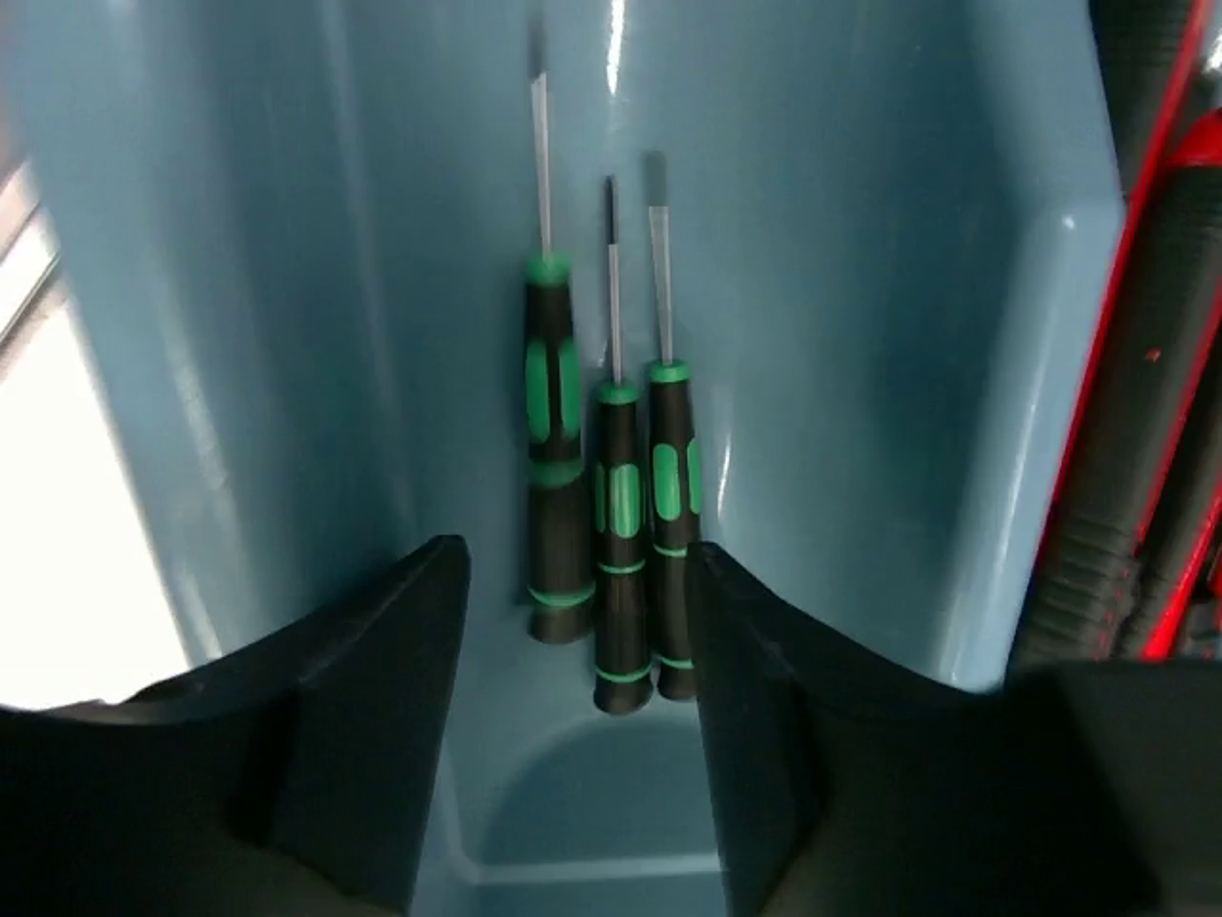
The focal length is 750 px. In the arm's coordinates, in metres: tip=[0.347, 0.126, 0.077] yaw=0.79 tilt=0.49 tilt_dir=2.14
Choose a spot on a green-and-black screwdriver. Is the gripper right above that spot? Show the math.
Green-and-black screwdriver: pixel (673, 428)
Spot straight below the gripper: (564, 483)
Error right in the picture: about 0.027 m
Error up in the picture: about 0.011 m
Picture right, in the arm's axes = (cos(yaw), sin(yaw)) = (cos(0.79), sin(0.79)) = (0.704, 0.710)
Picture up, in the arm's axes = (-sin(yaw), cos(yaw)) = (-0.710, 0.704)
Move = error right * picture right + error up * picture up = 0.027 * (0.704, 0.710) + 0.011 * (-0.710, 0.704) = (0.011, 0.027) m
Goal = tip + move = (0.347, 0.126) + (0.011, 0.027) = (0.358, 0.153) m
Distance to move = sqrt(0.011^2 + 0.027^2) = 0.029 m
Lined up (within 0.02 m)? 0.029 >= 0.02, so no
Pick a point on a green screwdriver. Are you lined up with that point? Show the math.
Green screwdriver: pixel (558, 505)
Spot straight below the gripper: (564, 483)
Error right in the picture: about -0.001 m
Error up in the picture: about -0.007 m
Picture right, in the arm's axes = (cos(yaw), sin(yaw)) = (cos(0.79), sin(0.79)) = (0.704, 0.710)
Picture up, in the arm's axes = (-sin(yaw), cos(yaw)) = (-0.710, 0.704)
Move = error right * picture right + error up * picture up = -0.001 * (0.704, 0.710) + (-0.007) * (-0.710, 0.704) = (0.004, -0.006) m
Goal = tip + move = (0.347, 0.126) + (0.004, -0.006) = (0.351, 0.120) m
Distance to move = sqrt(0.004^2 + (-0.006)^2) = 0.007 m
Lined up (within 0.02 m)? 0.007 < 0.02, so yes
